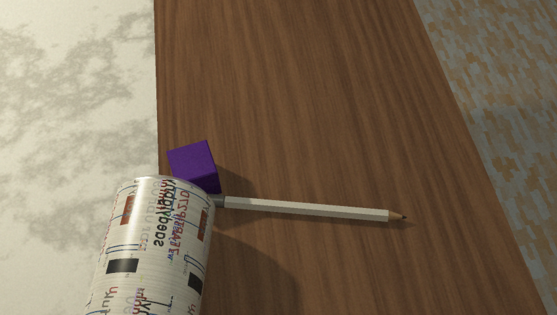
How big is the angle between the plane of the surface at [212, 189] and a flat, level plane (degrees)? 90 deg
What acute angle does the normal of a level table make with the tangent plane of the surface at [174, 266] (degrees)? 52 deg
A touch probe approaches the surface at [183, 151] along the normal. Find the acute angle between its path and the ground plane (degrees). 90 deg
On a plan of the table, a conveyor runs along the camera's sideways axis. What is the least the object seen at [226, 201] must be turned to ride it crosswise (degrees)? 82 deg
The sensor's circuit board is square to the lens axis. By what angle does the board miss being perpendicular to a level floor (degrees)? 56 deg
